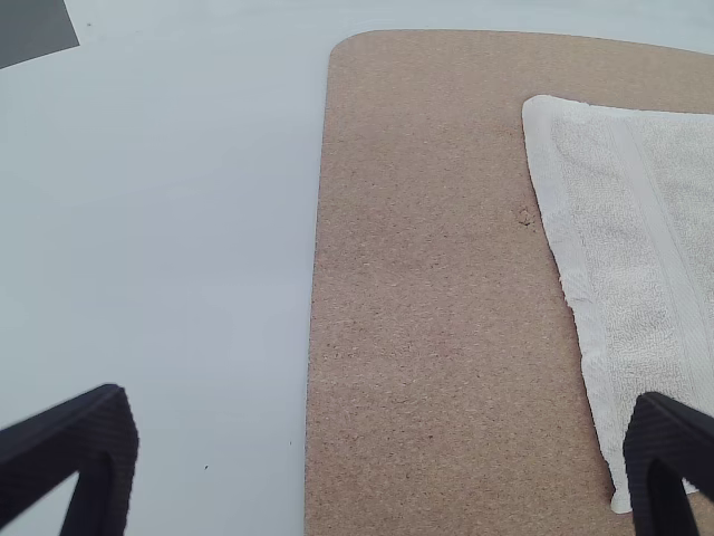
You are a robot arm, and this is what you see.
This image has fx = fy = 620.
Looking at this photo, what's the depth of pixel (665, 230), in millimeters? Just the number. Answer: 344
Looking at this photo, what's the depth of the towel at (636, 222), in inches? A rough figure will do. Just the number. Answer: 14
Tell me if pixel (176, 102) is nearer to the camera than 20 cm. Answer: No
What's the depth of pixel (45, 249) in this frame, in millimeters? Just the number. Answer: 352
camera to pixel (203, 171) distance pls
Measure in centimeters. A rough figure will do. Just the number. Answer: 38
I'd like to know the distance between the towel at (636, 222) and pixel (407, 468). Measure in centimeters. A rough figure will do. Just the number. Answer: 20
